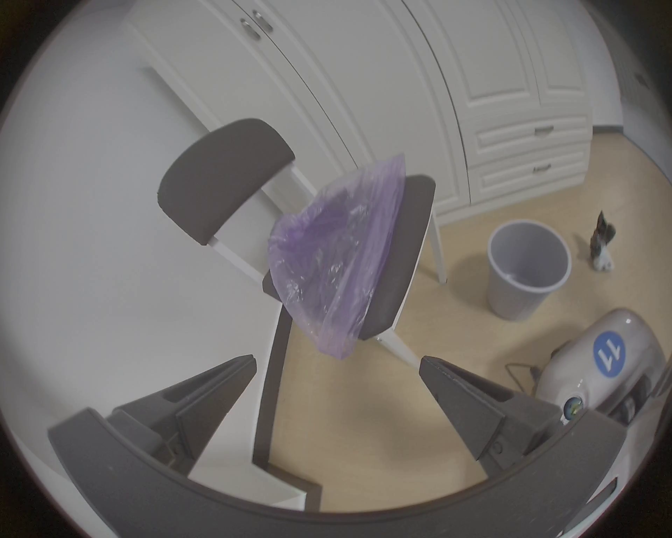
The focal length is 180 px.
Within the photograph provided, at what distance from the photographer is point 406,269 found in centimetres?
25.5

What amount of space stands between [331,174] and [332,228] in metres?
0.417

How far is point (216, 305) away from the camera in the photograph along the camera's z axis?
0.624 m

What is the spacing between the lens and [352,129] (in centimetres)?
51.6

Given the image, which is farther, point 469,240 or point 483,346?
point 469,240

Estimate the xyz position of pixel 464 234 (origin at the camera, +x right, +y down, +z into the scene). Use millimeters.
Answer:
(578, -155, 695)

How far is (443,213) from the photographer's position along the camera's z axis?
0.736 meters

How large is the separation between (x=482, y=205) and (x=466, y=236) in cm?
17.6

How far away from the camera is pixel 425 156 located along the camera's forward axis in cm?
55.3

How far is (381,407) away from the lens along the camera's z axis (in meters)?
0.494

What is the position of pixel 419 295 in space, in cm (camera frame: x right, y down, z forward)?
(32.8, 10.0, 66.1)

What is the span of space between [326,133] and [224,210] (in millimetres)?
428

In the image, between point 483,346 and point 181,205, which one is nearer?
point 181,205

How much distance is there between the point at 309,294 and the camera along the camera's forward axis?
0.273 metres

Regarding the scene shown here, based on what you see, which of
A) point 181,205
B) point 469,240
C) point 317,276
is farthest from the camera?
point 469,240

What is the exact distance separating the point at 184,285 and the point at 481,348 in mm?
1015

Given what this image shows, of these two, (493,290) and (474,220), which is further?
(474,220)

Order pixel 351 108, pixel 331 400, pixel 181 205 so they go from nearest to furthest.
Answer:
1. pixel 181 205
2. pixel 351 108
3. pixel 331 400

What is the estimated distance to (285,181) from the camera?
0.692 m

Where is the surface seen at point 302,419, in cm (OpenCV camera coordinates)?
(-12.9, 59.7, 58.7)

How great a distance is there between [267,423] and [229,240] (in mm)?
837

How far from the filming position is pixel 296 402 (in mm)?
645

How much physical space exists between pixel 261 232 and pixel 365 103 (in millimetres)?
765
